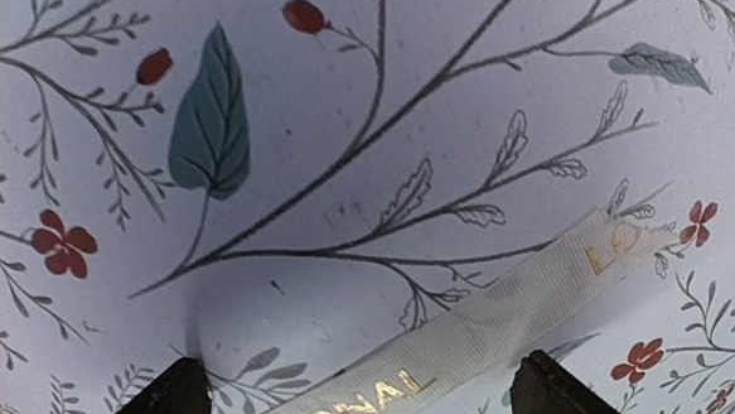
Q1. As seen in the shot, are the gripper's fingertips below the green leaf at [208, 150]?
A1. Yes.

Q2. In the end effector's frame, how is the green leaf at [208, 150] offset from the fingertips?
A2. 3.0 centimetres to the left, 5.5 centimetres up and 1.1 centimetres forward.

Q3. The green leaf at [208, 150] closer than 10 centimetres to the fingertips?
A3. Yes.

